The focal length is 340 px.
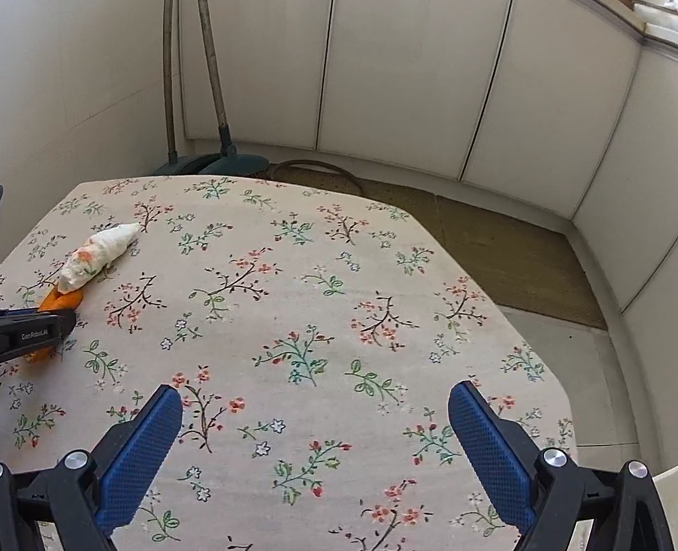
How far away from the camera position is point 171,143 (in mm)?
700

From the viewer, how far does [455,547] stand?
148 millimetres

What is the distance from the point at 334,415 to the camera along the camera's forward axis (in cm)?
20.7

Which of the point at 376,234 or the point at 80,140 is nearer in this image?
the point at 376,234

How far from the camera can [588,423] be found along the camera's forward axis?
49.1cm

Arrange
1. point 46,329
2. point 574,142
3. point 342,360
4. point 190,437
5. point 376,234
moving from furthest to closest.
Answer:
point 574,142 → point 376,234 → point 342,360 → point 190,437 → point 46,329

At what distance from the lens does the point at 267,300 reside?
0.258m

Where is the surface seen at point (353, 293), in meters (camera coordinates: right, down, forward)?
(0.012, 0.014, 0.280)

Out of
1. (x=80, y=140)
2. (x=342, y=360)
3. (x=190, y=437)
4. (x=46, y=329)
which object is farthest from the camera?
(x=80, y=140)

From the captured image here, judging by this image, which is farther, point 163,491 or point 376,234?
point 376,234

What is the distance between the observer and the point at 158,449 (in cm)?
8.1

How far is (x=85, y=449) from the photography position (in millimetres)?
154

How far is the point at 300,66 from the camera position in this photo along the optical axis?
71.3 cm

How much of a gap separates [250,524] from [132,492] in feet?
0.395

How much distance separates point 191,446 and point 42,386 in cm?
13.5

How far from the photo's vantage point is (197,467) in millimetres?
166

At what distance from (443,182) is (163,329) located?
85.9 cm

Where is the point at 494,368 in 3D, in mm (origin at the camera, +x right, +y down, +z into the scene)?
(130, 75, 254)

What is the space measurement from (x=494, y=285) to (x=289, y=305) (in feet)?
1.986

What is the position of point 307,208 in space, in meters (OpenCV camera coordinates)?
(-0.032, -0.069, 0.343)

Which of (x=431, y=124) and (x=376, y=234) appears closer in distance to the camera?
(x=376, y=234)

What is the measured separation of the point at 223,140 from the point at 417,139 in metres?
0.478

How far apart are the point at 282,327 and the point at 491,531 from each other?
20.8 centimetres
